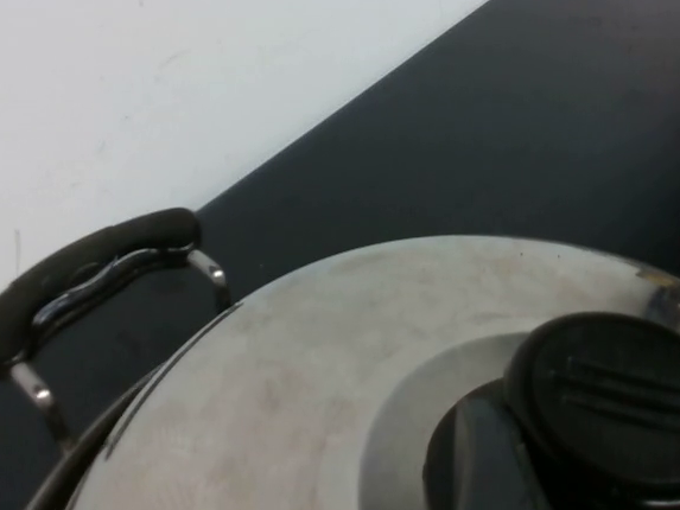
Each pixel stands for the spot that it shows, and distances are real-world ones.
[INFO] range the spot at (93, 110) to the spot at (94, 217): 5.6cm
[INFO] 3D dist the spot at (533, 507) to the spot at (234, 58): 36.0cm
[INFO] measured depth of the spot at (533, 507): 7.8cm
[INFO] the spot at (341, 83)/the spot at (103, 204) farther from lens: the spot at (341, 83)
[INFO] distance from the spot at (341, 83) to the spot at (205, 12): 12.0cm
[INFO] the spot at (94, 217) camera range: 37.4cm
